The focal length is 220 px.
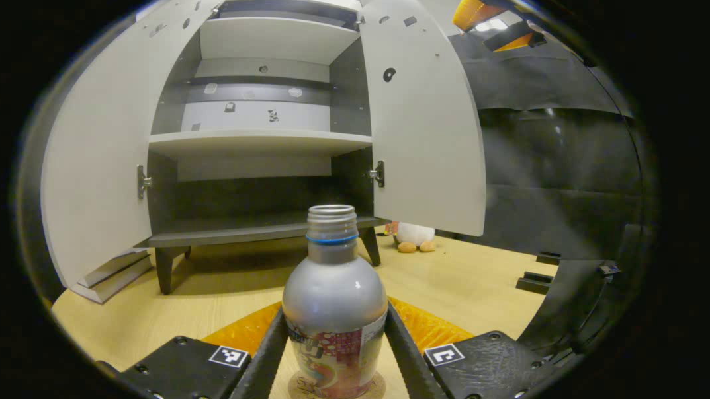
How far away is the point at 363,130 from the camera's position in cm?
49.2

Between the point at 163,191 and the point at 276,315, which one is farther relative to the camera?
the point at 163,191

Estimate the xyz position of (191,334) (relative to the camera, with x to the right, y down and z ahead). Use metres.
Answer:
(-0.227, 0.217, 0.169)

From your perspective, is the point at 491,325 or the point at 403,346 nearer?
the point at 403,346

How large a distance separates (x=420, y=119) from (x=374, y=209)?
8.91 inches

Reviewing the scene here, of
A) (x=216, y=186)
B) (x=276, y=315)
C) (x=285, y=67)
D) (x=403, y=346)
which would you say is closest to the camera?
(x=403, y=346)

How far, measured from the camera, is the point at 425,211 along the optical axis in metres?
0.327

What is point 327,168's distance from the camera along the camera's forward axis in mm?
649

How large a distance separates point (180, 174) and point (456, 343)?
640 mm

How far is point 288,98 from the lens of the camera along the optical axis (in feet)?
1.944

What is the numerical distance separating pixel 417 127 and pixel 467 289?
1.146 ft

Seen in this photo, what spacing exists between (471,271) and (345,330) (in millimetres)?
437

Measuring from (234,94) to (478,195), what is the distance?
0.689 metres

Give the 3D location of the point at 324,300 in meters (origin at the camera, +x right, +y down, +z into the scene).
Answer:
(-0.014, 0.054, 0.088)

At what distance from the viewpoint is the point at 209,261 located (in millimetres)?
435

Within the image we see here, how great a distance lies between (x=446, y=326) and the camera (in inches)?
3.58

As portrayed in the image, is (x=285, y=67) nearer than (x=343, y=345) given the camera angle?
No

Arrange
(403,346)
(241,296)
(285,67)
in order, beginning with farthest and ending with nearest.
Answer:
(285,67)
(241,296)
(403,346)

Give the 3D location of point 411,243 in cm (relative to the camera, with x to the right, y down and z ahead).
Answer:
(15.5, 13.3, 54.5)

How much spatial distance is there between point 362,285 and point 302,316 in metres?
0.035

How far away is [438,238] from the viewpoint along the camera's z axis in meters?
0.686

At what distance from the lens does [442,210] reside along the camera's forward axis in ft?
0.980

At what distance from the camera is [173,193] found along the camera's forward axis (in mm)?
386
